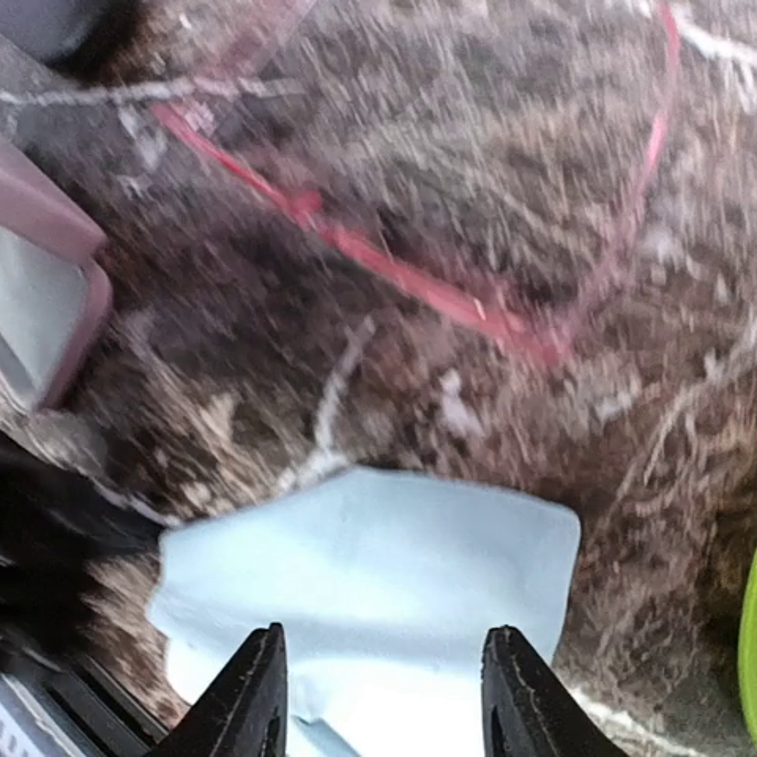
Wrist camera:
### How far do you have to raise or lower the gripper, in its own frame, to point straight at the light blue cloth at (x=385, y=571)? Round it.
down by 3 centimeters

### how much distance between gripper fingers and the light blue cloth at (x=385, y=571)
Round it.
roughly 6 centimeters

